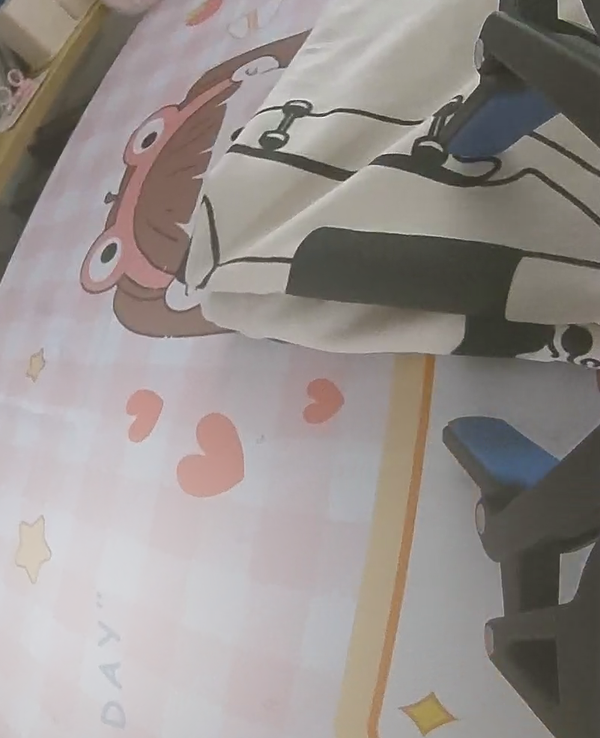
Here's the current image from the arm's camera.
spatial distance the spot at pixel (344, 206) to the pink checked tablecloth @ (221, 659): 15.8 cm
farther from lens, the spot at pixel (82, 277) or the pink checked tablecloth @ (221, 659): The spot at pixel (82, 277)
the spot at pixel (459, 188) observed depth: 13.6 cm
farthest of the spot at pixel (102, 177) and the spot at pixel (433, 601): The spot at pixel (102, 177)
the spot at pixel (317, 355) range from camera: 20.2 cm
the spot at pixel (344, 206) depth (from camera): 15.3 cm
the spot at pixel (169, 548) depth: 20.7 cm
